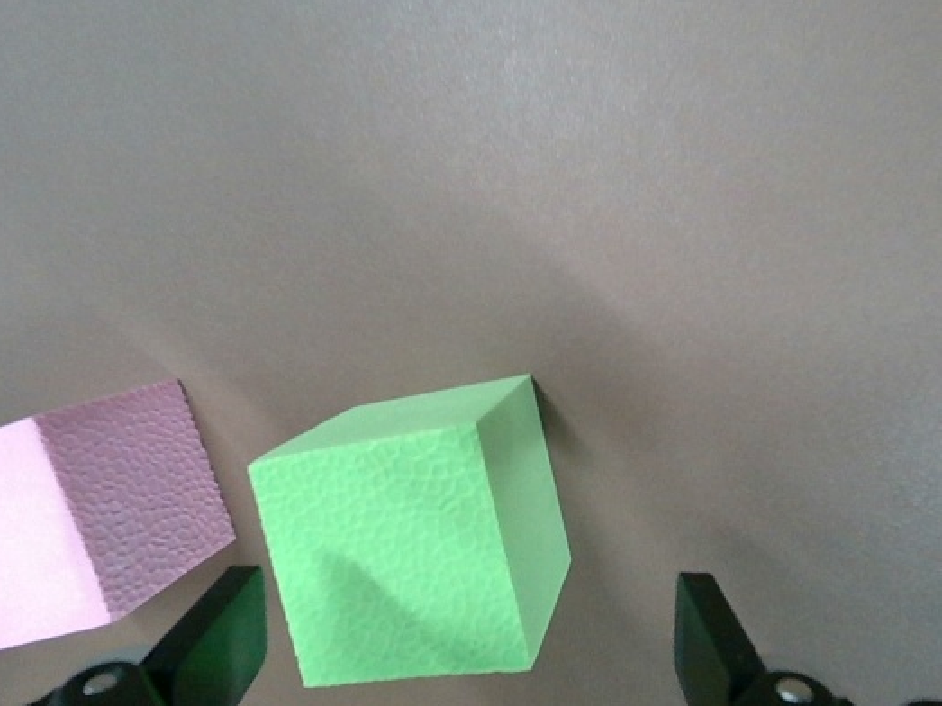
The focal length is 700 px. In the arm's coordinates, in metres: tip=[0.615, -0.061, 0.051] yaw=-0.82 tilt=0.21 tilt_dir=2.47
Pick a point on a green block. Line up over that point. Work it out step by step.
Green block: at (411, 534)
Spot straight below the gripper: (471, 606)
Offset right in the image ≈ -0.013 m
Offset up in the image ≈ 0.019 m
Image right, in the arm's axes = (cos(yaw), sin(yaw)) = (cos(-0.82), sin(-0.82)) = (0.682, -0.731)
Image up, in the arm's axes = (-sin(yaw), cos(yaw)) = (0.731, 0.682)
Move = offset right × image right + offset up × image up = -0.013 × (0.682, -0.731) + 0.019 × (0.731, 0.682) = (0.005, 0.022) m
New position = tip + move = (0.615, -0.061) + (0.005, 0.022) = (0.620, -0.039) m
Distance to move = √(0.005² + 0.022²) = 0.023 m
Already lined up (within 0.02 m)? 0.023 ≥ 0.02, so no
